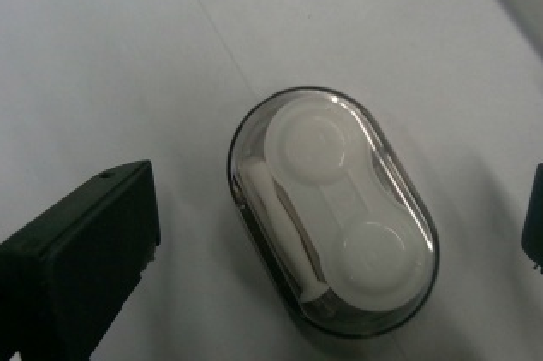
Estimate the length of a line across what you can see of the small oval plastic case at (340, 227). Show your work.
Real span: about 6.3 cm
Opposite edges: (274, 95), (391, 328)
Span in pixels = sqrt((391 - 274)^2 + (328 - 95)^2) = 261 px
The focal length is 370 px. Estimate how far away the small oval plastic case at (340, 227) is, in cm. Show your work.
Depth = focal length * real span / span in pixels = 370 * 6.3 / 261 = 8.9 cm
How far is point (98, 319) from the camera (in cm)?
6.6
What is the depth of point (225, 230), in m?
0.111
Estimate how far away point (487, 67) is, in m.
0.111
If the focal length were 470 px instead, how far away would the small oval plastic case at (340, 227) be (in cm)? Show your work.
Depth = focal length * real span / span in pixels = 470 * 6.3 / 261 = 11.3 cm
